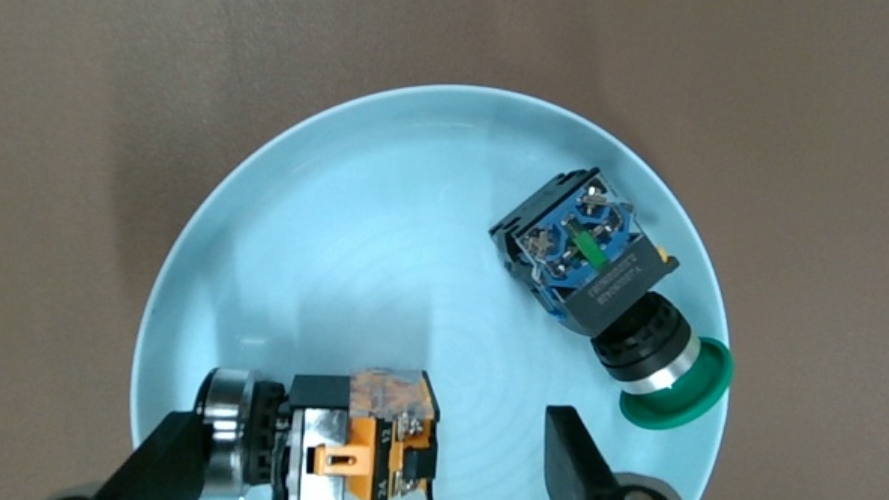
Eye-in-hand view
**Question:** Were the green cap seen at <687, 392> and the orange switch seen at <341, 442> swapped, would the camera then see the orange switch seen at <341, 442> to the right or left of the green cap seen at <687, 392>?
**Answer:** Right

**Question:** To help someone find the green cap seen at <687, 392>, should I tell them to look right of the orange switch seen at <341, 442> in the image?
**Answer:** Yes

